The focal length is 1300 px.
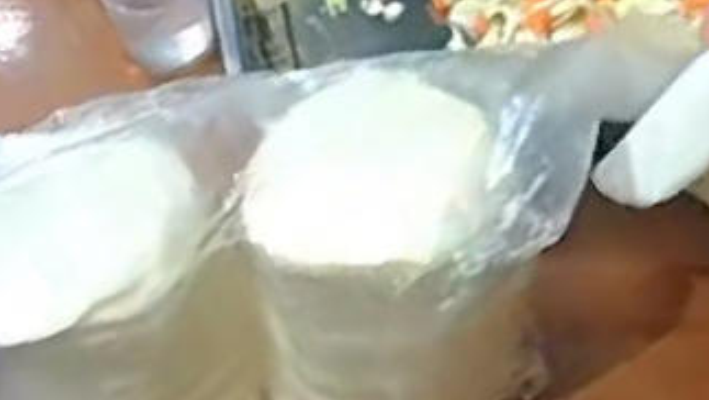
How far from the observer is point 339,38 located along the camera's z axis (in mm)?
446

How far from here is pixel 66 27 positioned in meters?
0.45

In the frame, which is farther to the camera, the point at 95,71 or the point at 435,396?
the point at 95,71

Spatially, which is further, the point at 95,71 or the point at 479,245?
the point at 95,71

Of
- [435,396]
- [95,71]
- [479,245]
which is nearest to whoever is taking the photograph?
[479,245]

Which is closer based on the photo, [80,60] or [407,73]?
[407,73]

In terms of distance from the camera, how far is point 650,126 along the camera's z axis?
339 mm

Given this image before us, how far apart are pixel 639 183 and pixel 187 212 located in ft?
0.39

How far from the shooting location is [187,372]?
0.34 meters

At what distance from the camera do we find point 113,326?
0.32 metres

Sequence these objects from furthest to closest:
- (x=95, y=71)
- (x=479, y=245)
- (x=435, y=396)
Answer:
1. (x=95, y=71)
2. (x=435, y=396)
3. (x=479, y=245)

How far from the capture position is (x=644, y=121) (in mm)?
340

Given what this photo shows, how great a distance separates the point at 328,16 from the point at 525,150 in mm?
165

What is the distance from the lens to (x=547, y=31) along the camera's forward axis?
430mm

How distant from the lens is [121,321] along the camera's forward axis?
1.060 feet

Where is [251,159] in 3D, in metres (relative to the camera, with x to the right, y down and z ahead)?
(-0.025, -0.010, 0.321)

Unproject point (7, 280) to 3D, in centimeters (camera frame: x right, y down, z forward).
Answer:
(-8.5, 1.9, 32.2)

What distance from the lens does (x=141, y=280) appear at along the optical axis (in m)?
0.32

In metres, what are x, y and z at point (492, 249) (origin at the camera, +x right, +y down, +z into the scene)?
(0.032, 0.011, 0.303)

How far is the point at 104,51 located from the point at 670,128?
0.20 metres

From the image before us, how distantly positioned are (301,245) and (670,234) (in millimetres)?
150

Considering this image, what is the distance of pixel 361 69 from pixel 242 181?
1.68 inches
